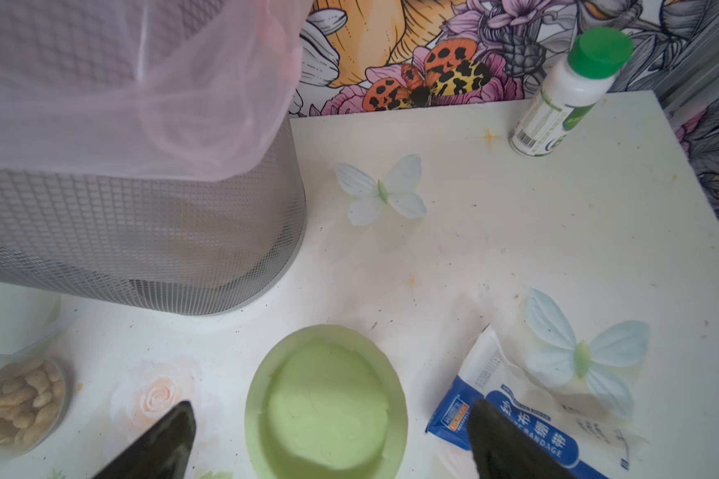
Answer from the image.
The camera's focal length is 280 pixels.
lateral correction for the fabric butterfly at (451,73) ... 0.144 metres to the right
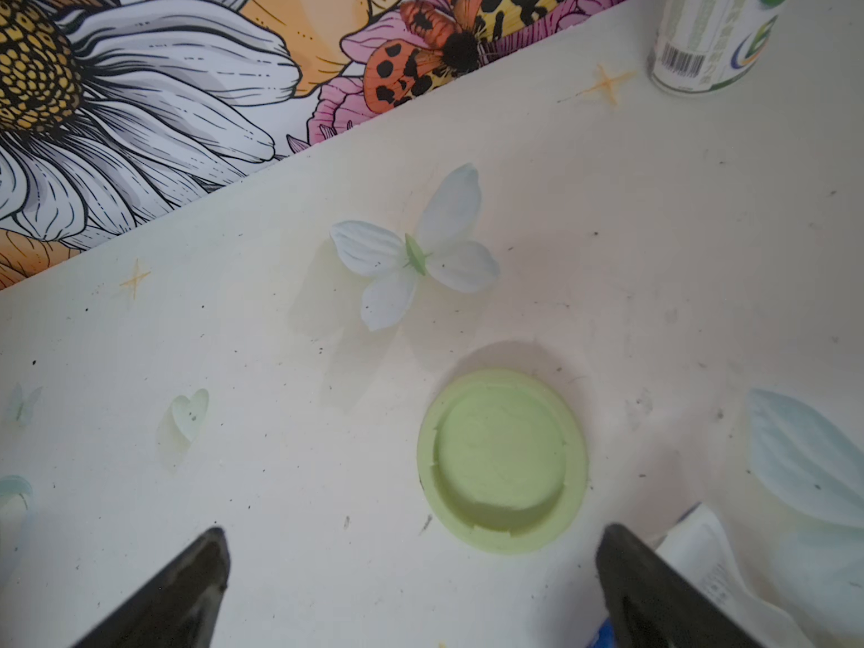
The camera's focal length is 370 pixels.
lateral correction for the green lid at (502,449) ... 0.044 metres to the right
